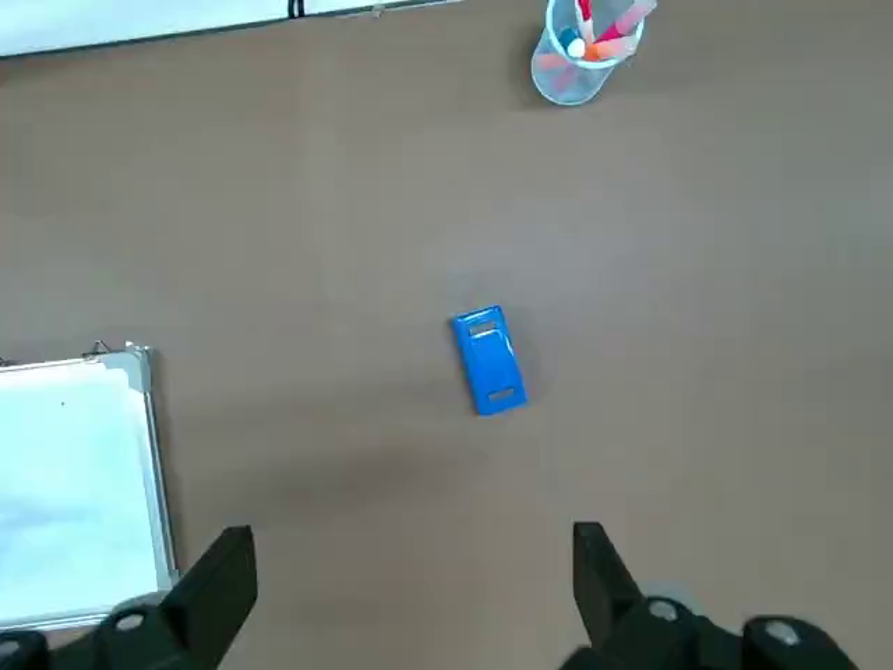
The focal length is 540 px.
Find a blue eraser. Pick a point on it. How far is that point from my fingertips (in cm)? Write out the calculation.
Where the fingertips would meet: pixel (418, 526), depth ≈ 15.6 cm
Blue eraser: pixel (482, 331), depth ≈ 56.2 cm
Forward = object depth - fingertip depth = 56.2 - 15.6 = 40.6 cm
Right of the fingertips ≈ 4.4 cm
Down from the fingertips ≈ -6.1 cm
Straight-line distance = √(forward² + right² + down²) = √(40.6² + 4.4² + (-6.1)²) = 41.3 cm
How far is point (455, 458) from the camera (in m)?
0.60
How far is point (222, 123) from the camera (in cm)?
58.5
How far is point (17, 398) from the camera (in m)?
0.58
